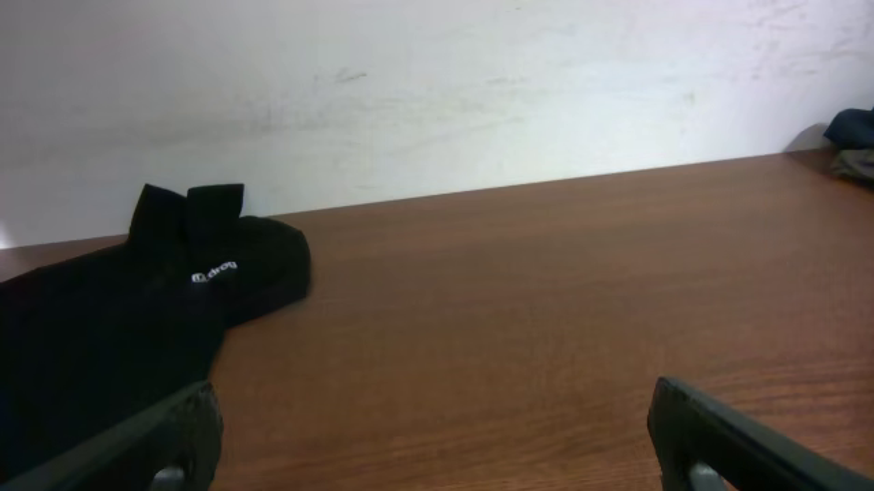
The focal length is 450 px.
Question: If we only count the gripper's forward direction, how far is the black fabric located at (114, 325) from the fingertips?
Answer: about 261 millimetres

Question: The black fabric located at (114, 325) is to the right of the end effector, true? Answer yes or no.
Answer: no

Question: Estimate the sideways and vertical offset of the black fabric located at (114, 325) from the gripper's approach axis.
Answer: 300 millimetres to the left; 172 millimetres down

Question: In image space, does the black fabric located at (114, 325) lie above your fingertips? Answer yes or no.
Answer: yes

